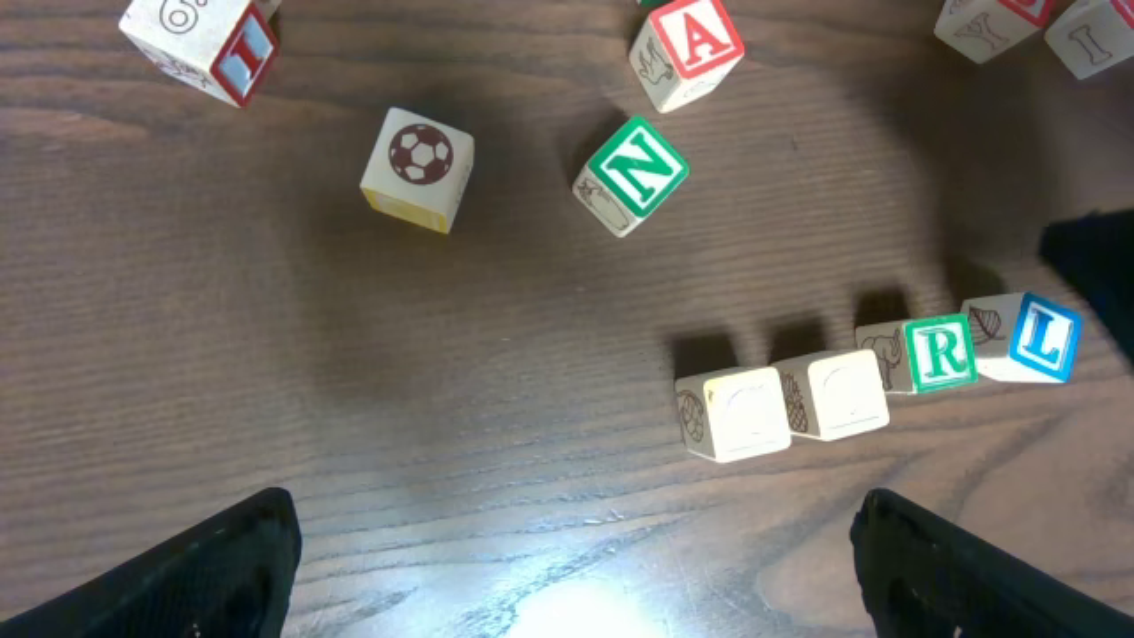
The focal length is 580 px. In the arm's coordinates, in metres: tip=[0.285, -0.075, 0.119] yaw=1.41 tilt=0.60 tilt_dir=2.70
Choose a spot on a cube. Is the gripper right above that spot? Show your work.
Cube: at (419, 169)
Spot straight below the gripper: (504, 446)
Offset right in the image ≈ -0.034 m
Offset up in the image ≈ 0.095 m
Image right, in the arm's axes = (cos(yaw), sin(yaw)) = (cos(1.41), sin(1.41)) = (0.160, 0.987)
Image up, in the arm's axes = (-sin(yaw), cos(yaw)) = (-0.987, 0.160)
Move = offset right × image right + offset up × image up = -0.034 × (0.160, 0.987) + 0.095 × (-0.987, 0.160) = (-0.099, -0.018) m
Target = tip + move = (0.285, -0.075) + (-0.099, -0.018) = (0.186, -0.093) m
Length of the move = √((-0.099)² + (-0.018)²) = 0.101 m
Lined up (within 0.02 m)? 0.101 ≥ 0.02, so no
